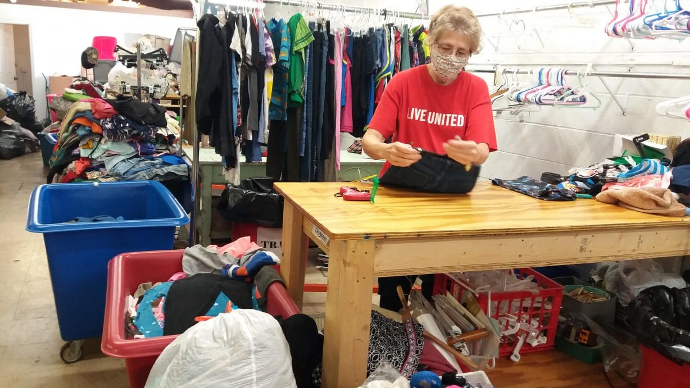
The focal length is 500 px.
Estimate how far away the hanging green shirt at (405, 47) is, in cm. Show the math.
Edges: (405, 24), (405, 69)
True size: about 31.2 cm
Size in the image = 69 - 24 = 45 px
Depth = focal length * true size / size in the image = 500 * 31.2 / 45 = 346.7 cm
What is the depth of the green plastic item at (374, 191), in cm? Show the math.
Edges: (376, 175), (373, 203)
True size: about 9.2 cm
Size in the image = sqrt((376 - 373)^2 + (203 - 175)^2) = 28 px
Depth = focal length * true size / size in the image = 500 * 9.2 / 28 = 164.3 cm
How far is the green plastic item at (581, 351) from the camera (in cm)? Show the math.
Edges: (554, 344), (602, 357)
True size: about 22.1 cm
Size in the image = sqrt((602 - 554)^2 + (357 - 344)^2) = 50 px
Depth = focal length * true size / size in the image = 500 * 22.1 / 50 = 221.0 cm
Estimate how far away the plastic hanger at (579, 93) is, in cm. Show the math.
Edges: (547, 100), (601, 100)
True size: about 28.2 cm
Size in the image = 601 - 547 = 54 px
Depth = focal length * true size / size in the image = 500 * 28.2 / 54 = 261.1 cm
